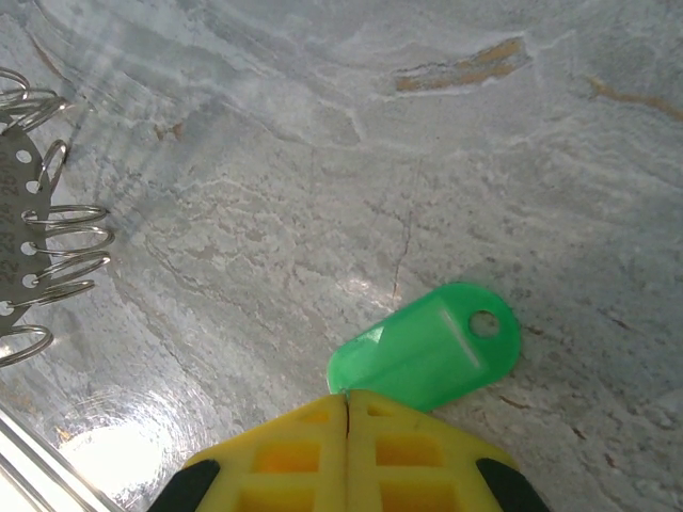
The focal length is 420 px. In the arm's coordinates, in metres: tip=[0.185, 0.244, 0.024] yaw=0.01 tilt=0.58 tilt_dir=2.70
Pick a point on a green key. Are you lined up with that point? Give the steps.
Green key: at (427, 347)
Spot straight below the gripper: (369, 392)
Error right in the picture ≈ 0.015 m
Error up in the picture ≈ 0.017 m
Picture right, in the arm's axes = (cos(yaw), sin(yaw)) = (cos(0.01), sin(0.01)) = (1.000, 0.010)
Picture up, in the arm's axes = (-sin(yaw), cos(yaw)) = (-0.010, 1.000)
Move = error right * picture right + error up * picture up = 0.015 * (1.000, 0.010) + 0.017 * (-0.010, 1.000) = (0.015, 0.017) m
New position = tip + move = (0.185, 0.244) + (0.015, 0.017) = (0.200, 0.261) m
Length of the move = sqrt(0.015^2 + 0.017^2) = 0.023 m
Lined up (within 0.02 m)? 0.023 >= 0.02, so no
